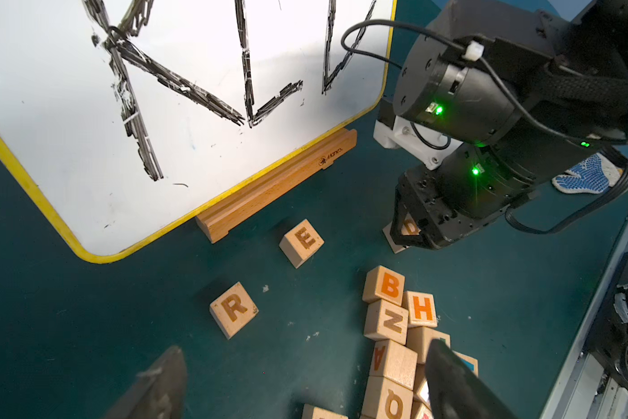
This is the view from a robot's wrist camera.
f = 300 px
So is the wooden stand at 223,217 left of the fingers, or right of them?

Left

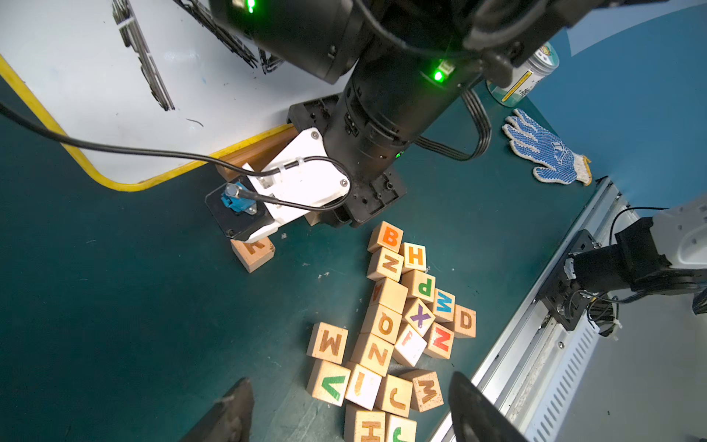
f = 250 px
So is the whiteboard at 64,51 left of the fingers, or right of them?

Left

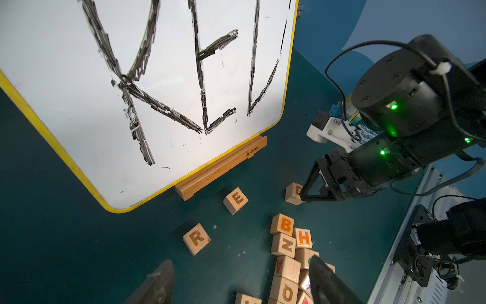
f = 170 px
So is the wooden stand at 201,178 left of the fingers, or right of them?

Left

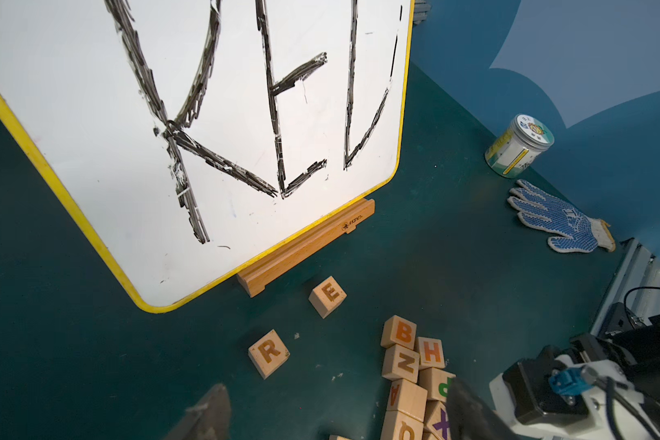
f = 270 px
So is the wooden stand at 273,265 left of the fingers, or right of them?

Left

